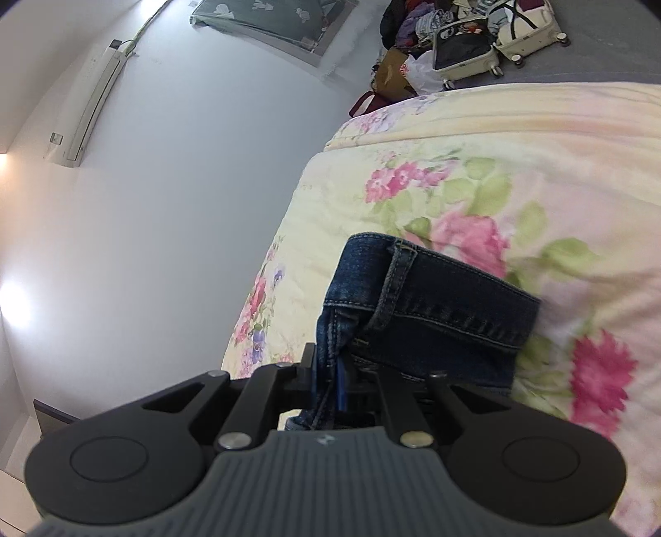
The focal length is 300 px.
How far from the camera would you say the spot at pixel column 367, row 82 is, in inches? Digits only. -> 78.6
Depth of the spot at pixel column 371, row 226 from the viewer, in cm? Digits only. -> 48.7
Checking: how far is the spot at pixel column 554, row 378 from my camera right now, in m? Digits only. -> 0.189
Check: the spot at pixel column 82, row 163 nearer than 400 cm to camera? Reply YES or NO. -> YES
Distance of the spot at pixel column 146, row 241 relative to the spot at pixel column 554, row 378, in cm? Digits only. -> 216.6
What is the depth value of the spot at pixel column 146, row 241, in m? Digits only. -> 1.827
